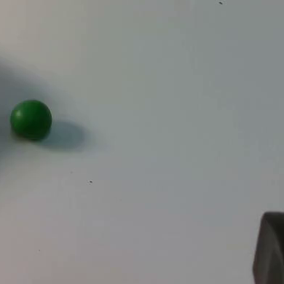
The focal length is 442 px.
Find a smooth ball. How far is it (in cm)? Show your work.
Position in the image: (31, 119)
Edges: (9, 120), (51, 120)
Span in pixels = 51 - 9 = 42 px
Physical span ~ 4.5 cm
Depth = focal length * physical span / span in pixels = 442 * 4.5 / 42 = 47.4 cm
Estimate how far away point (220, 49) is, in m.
0.607
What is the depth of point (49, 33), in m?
0.629
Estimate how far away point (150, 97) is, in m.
0.545
